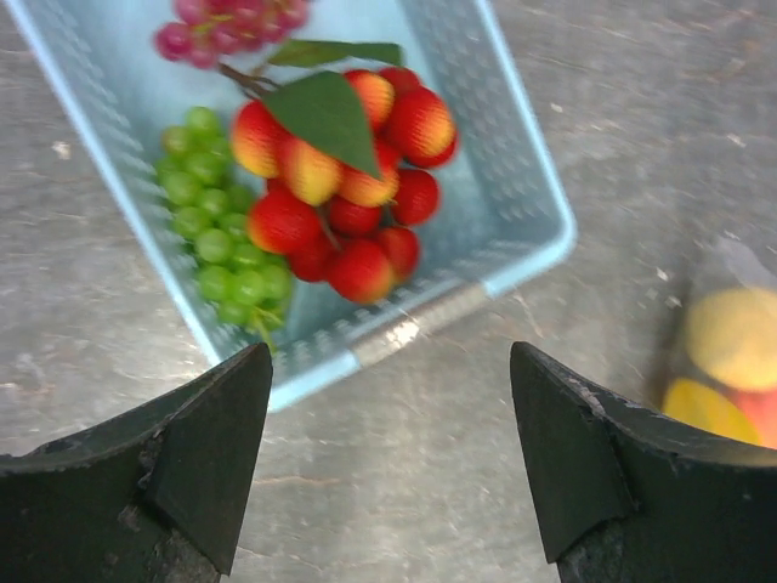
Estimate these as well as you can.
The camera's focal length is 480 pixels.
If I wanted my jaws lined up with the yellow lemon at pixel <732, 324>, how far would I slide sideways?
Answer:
249 mm right
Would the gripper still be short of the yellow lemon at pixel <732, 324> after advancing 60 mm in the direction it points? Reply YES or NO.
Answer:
YES
